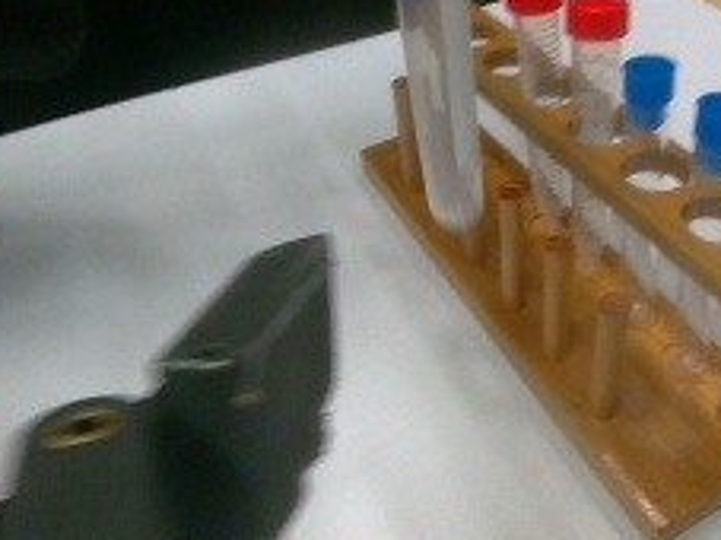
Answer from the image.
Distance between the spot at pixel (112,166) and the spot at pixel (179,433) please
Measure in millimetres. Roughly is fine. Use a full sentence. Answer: The actual distance between the spot at pixel (112,166) and the spot at pixel (179,433) is close to 383 mm.
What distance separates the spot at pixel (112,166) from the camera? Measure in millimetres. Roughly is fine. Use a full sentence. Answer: The range from the camera to the spot at pixel (112,166) is 423 mm.
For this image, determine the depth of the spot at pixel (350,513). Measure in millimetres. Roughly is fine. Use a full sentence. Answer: The distance from the camera to the spot at pixel (350,513) is 244 mm.
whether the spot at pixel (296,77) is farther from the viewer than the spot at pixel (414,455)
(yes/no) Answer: yes
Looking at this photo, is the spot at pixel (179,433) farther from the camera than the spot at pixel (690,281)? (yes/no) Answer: no
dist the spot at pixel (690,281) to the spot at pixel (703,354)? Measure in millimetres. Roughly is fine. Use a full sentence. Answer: Between the spot at pixel (690,281) and the spot at pixel (703,354), the distance is 42 mm.
